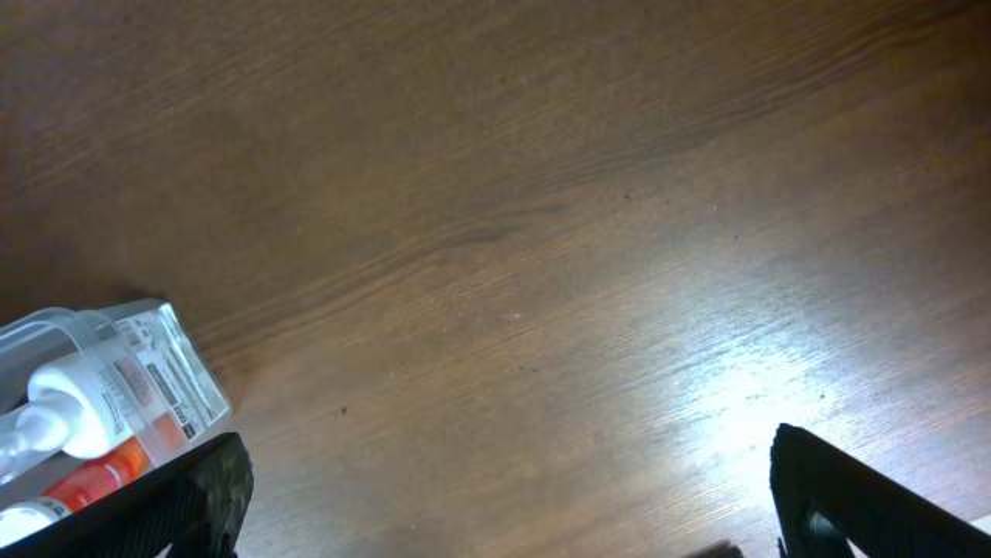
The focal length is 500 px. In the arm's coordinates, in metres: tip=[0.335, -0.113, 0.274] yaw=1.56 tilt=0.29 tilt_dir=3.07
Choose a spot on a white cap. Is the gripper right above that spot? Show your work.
White cap: pixel (28, 516)
Where the gripper would land: (486, 269)
Offset right in the picture ≈ -0.236 m
Offset up in the picture ≈ -0.112 m
Picture right, in the arm's axes = (cos(yaw), sin(yaw)) = (cos(1.56), sin(1.56)) = (0.011, 1.000)
Picture up, in the arm's axes = (-sin(yaw), cos(yaw)) = (-1.000, 0.011)
Move = offset right × picture right + offset up × picture up = -0.236 × (0.011, 1.000) + (-0.112) × (-1.000, 0.011) = (0.109, -0.237) m
Target = tip + move = (0.335, -0.113) + (0.109, -0.237) = (0.444, -0.350) m
Length of the move = √(0.109² + (-0.237)²) = 0.261 m
Lined up (within 0.02 m)? 0.261 ≥ 0.02, so no
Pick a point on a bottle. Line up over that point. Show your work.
Bottle: pixel (112, 471)
Where the gripper would land: (486, 269)
Offset right in the picture ≈ -0.230 m
Offset up in the picture ≈ -0.114 m
Picture right, in the arm's axes = (cos(yaw), sin(yaw)) = (cos(1.56), sin(1.56)) = (0.011, 1.000)
Picture up, in the arm's axes = (-sin(yaw), cos(yaw)) = (-1.000, 0.011)
Move = offset right × picture right + offset up × picture up = -0.230 × (0.011, 1.000) + (-0.114) × (-1.000, 0.011) = (0.111, -0.231) m
Target = tip + move = (0.335, -0.113) + (0.111, -0.231) = (0.446, -0.344) m
Length of the move = √(0.111² + (-0.231)²) = 0.256 m
Lined up before moving (within 0.02 m)? 0.256 ≥ 0.02, so no
